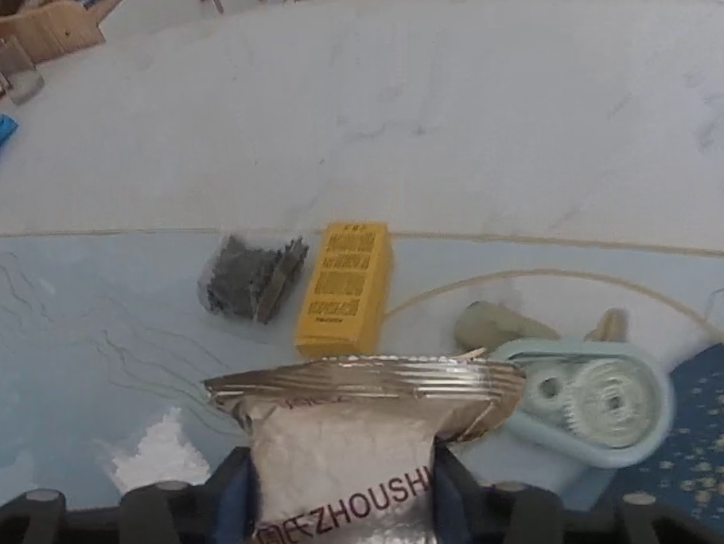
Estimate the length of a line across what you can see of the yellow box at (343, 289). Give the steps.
Real span ≈ 3.8 cm
Endpoints: (308, 283), (385, 298)
Span in the image = sqrt((385 - 308)^2 + (298 - 283)^2) = 78 px
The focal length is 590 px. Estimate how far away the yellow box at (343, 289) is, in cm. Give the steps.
Depth = focal length * real span / span in the image = 590 * 3.8 / 78 = 28.7 cm
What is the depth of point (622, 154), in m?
0.322
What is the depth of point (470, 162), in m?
0.350
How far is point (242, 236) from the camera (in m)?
0.357
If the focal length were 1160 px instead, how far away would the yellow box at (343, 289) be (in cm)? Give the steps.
Depth = focal length * real span / span in the image = 1160 * 3.8 / 78 = 56.5 cm
